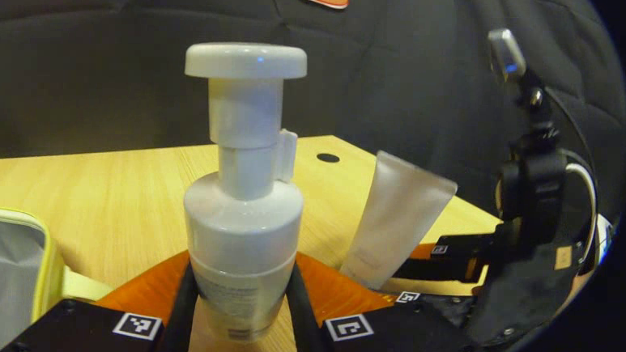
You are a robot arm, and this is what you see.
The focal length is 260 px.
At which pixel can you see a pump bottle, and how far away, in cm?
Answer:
(244,231), 8.4 centimeters
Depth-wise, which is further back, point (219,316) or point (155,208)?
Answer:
Point (155,208)
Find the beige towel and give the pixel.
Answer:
Beige towel not visible
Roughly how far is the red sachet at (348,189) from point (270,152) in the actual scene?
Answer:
No red sachet in view
